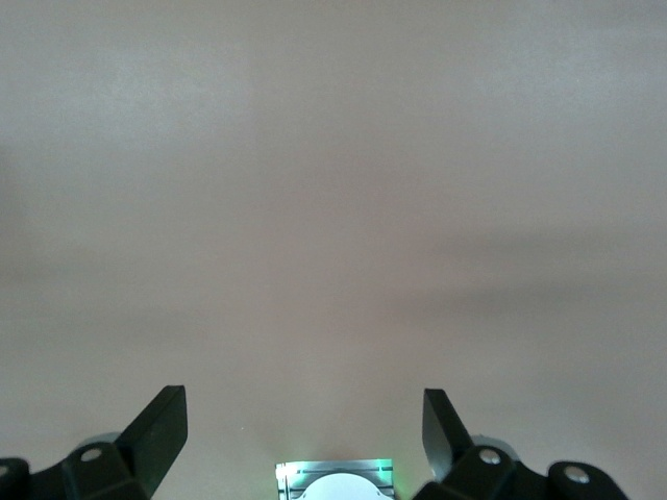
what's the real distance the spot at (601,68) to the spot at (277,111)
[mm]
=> 420 millimeters
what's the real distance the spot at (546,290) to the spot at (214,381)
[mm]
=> 516 millimeters
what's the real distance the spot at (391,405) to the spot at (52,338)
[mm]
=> 524 millimeters
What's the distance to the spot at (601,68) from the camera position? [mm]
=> 512 millimeters
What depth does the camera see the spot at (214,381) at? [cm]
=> 61.7 centimeters
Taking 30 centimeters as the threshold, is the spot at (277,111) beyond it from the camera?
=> yes
